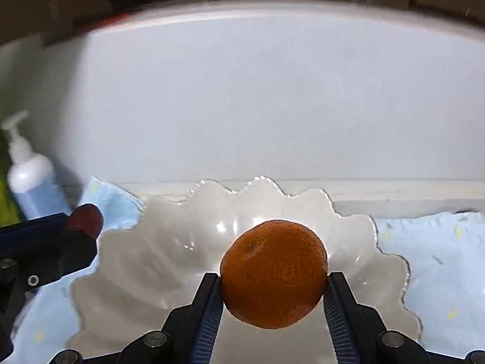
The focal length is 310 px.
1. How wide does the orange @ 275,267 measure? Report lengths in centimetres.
4.1 cm
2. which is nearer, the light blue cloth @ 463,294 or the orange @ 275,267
The orange
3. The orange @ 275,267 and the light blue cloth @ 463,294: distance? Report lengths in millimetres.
284 mm
